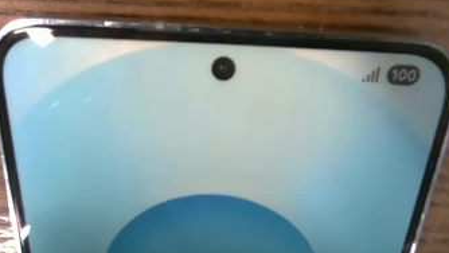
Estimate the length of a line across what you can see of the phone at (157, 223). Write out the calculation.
Physical size ~ 7.1 cm
Edges: (14, 223), (421, 223)
Size in the image = 421 - 14 = 407 px
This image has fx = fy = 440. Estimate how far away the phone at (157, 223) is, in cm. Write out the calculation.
Depth = focal length * physical size / size in the image = 440 * 7.1 / 407 = 7.7 cm
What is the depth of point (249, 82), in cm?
6.6
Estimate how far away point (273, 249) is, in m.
0.078
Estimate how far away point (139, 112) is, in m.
0.068
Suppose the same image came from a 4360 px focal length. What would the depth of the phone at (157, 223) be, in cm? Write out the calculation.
Depth = focal length * physical size / size in the image = 4360 * 7.1 / 407 = 76.1 cm
